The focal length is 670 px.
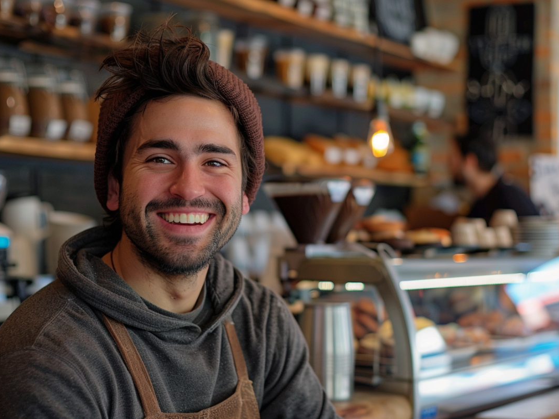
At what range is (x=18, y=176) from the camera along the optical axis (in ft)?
10.6

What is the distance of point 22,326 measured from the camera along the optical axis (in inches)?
44.1

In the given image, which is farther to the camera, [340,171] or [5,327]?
[340,171]

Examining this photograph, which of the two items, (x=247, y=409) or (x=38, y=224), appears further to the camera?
(x=38, y=224)

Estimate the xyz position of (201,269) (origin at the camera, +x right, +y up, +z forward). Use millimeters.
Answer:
(-159, -123, 1366)

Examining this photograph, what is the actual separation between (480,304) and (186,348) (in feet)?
4.41

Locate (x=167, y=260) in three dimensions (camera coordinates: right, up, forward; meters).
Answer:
(-0.22, -0.10, 1.31)

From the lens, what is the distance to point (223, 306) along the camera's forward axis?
4.80ft

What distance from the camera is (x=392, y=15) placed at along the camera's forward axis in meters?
5.26

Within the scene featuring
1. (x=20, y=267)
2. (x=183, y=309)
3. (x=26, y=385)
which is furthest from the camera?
(x=20, y=267)

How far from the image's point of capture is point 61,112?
277 centimetres

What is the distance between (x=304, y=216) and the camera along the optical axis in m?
2.06

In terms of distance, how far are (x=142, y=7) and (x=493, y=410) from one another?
2.81m

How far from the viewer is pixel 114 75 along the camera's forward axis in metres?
1.37

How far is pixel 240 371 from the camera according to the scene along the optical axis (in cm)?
144

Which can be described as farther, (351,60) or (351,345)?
(351,60)

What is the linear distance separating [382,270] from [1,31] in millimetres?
1821

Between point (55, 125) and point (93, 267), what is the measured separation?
160 centimetres

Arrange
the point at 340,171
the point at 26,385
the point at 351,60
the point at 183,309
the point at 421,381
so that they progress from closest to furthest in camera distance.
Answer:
1. the point at 26,385
2. the point at 183,309
3. the point at 421,381
4. the point at 340,171
5. the point at 351,60

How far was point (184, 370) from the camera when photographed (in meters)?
1.31

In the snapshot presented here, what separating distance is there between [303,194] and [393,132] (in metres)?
3.80

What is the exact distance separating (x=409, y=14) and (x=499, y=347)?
385cm

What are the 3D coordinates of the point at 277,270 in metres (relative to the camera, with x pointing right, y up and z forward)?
(-0.01, -0.19, 2.11)
